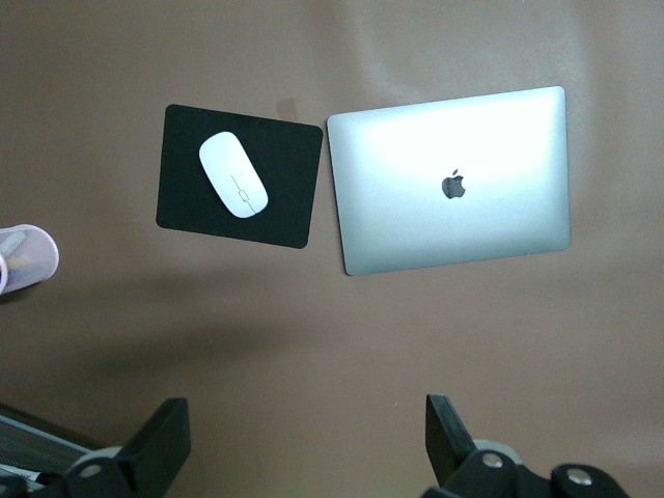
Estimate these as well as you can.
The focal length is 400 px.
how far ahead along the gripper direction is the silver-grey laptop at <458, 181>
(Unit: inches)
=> Approximately 14.6 in
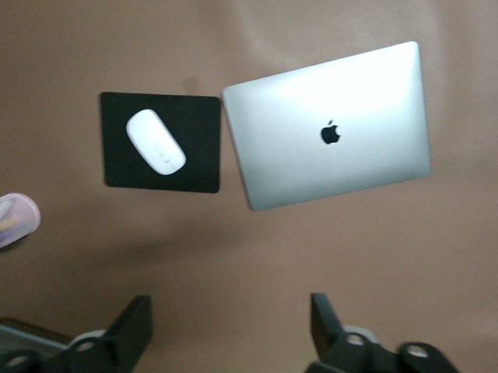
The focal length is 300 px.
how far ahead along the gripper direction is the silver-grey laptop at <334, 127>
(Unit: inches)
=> Approximately 13.1 in
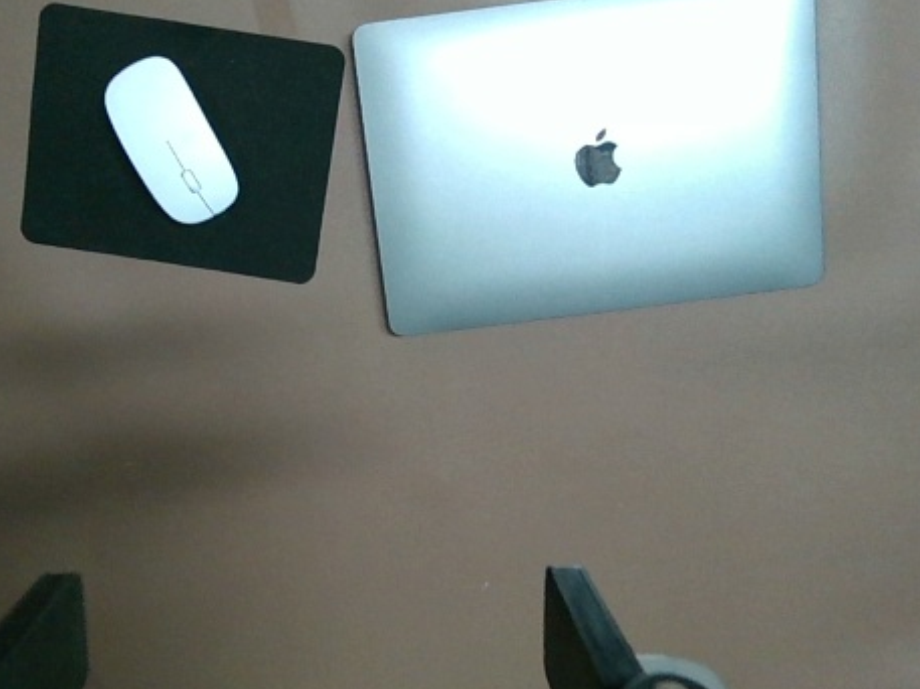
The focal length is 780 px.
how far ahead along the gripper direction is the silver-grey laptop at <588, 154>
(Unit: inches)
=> Approximately 14.7 in
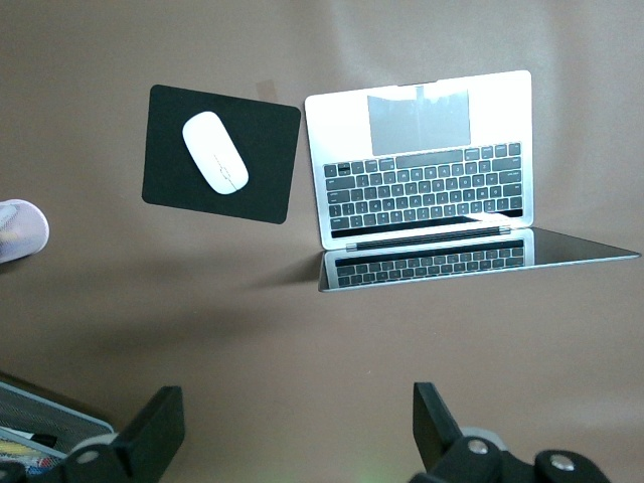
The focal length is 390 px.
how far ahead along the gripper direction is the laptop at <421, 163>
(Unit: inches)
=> Approximately 15.2 in
